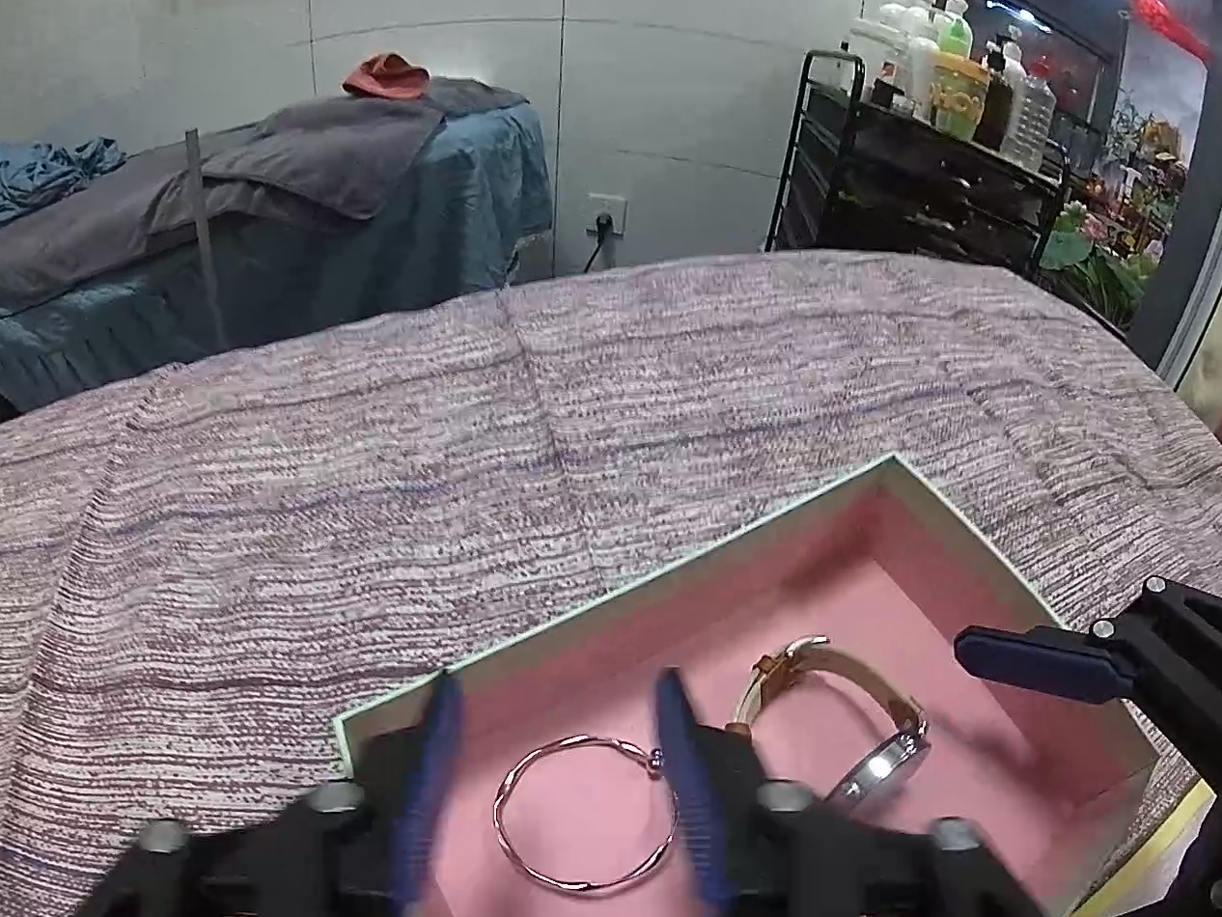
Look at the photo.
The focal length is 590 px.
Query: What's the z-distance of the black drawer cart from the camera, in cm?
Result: 61.6 centimetres
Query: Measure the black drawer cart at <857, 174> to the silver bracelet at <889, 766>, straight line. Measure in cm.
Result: 79.6 centimetres
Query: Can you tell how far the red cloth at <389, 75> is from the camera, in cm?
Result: 60.1 centimetres
